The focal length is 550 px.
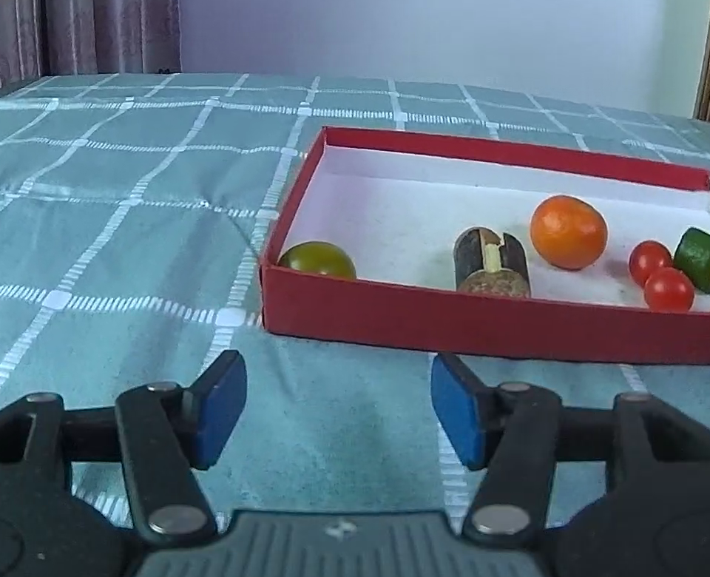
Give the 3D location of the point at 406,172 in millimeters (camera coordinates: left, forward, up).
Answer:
(-36, 374, 79)

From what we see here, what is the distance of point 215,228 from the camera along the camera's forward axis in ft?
1.00

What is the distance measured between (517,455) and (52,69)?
1.10 metres

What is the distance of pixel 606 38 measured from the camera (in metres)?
0.98

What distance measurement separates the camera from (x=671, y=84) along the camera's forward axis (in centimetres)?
97.9

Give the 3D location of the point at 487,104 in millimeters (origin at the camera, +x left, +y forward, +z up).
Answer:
(-150, 581, 203)

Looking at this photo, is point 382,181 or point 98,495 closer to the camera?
point 98,495

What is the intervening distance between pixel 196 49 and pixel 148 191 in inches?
42.33

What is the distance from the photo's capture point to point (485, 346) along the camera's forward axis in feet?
0.74

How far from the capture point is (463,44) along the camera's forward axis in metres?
1.08

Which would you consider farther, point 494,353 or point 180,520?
point 494,353

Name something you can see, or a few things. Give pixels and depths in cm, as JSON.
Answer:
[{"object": "red tray", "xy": [549, 331], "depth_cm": 21.8}]

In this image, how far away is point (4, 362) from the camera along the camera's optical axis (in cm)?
19.7

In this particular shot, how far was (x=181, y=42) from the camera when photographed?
1239 millimetres

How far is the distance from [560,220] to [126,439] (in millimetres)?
253

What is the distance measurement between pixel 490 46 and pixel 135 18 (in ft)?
2.66

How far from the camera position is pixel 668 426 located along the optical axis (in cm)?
8.4

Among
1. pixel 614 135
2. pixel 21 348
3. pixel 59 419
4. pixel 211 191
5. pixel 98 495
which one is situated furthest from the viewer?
pixel 614 135
